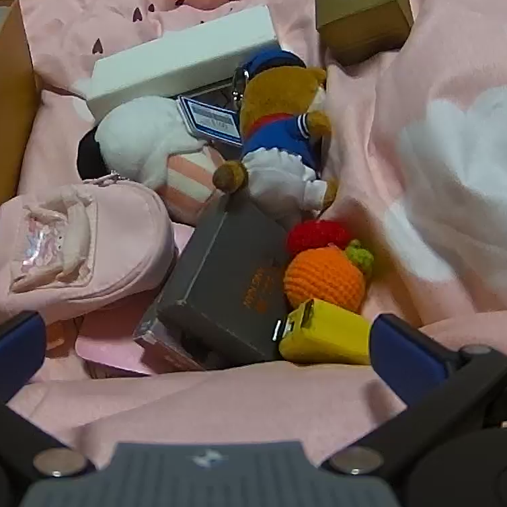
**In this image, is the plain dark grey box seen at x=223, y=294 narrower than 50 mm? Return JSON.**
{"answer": false}

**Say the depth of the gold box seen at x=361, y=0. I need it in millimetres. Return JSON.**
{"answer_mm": 302}

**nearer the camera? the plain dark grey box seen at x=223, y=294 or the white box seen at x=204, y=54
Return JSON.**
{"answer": "plain dark grey box"}

